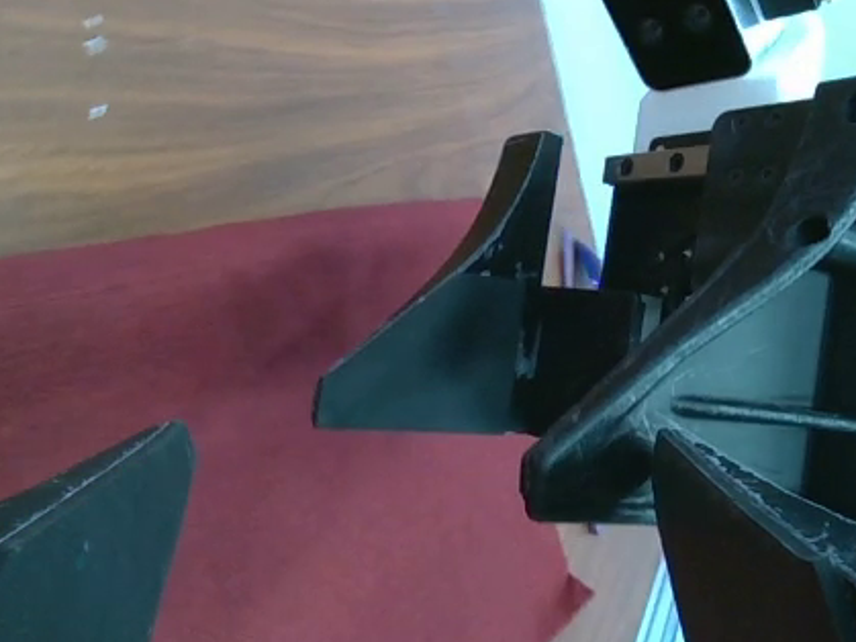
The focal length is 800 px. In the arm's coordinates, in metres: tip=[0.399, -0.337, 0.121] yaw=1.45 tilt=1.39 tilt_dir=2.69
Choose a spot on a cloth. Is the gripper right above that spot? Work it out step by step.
Cloth: at (364, 593)
Where the gripper would land: (56, 486)
Error right in the image ≈ 0.140 m
Error up in the image ≈ -0.022 m
Image right, in the arm's axes = (cos(yaw), sin(yaw)) = (cos(1.45), sin(1.45)) = (0.121, 0.993)
Image up, in the arm's axes = (-sin(yaw), cos(yaw)) = (-0.993, 0.121)
Move = error right × image right + error up × image up = 0.140 × (0.121, 0.993) + (-0.022) × (-0.993, 0.121) = (0.039, 0.136) m
New position = tip + move = (0.399, -0.337) + (0.039, 0.136) = (0.438, -0.201) m
Distance to move = √(0.039² + 0.136²) = 0.141 m
Lined up (within 0.02 m)? 0.141 ≥ 0.02, so no
